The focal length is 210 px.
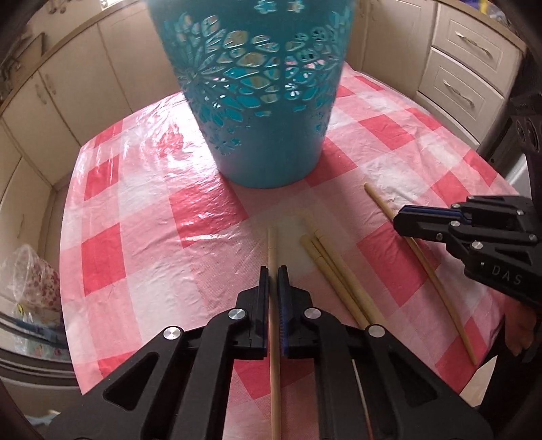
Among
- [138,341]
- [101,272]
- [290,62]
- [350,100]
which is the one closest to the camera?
[290,62]

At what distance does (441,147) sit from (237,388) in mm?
320

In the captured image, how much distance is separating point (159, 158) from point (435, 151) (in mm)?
317

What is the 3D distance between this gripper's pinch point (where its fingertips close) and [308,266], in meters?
0.026

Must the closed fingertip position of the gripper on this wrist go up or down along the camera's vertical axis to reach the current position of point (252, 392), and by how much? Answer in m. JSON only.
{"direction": "down", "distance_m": 0.066}

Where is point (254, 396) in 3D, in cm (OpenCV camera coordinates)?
(-0.9, 10.3, 8.9)

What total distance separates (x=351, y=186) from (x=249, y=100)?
11.1cm

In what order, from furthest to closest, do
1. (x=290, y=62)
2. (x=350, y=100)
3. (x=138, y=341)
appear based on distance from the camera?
(x=350, y=100) > (x=138, y=341) > (x=290, y=62)

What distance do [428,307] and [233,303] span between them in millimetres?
136

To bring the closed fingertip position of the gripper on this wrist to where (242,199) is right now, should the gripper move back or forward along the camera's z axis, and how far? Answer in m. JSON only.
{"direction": "forward", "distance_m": 0.031}

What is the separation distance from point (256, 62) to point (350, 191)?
0.403 ft

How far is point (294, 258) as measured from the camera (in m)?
0.135

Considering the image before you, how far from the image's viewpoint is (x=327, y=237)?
0.141 metres

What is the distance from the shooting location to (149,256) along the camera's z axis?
0.138 meters

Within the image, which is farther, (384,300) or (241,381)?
(384,300)

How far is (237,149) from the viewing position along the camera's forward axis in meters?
0.129

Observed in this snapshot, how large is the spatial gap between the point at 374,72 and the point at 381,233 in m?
0.985

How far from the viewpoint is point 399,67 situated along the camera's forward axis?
0.562 metres

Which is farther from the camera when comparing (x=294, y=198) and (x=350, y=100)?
(x=350, y=100)

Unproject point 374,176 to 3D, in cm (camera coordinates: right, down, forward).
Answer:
(9.4, -3.9, 16.8)

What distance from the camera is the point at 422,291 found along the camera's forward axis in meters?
0.113

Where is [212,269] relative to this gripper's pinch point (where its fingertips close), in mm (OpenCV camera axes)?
(-38, -2, 2)

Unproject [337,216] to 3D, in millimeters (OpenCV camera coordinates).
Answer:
(51, -3, 150)

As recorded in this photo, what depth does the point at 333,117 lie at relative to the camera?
0.705 feet

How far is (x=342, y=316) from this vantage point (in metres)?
0.113

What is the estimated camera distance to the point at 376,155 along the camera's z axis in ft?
0.594
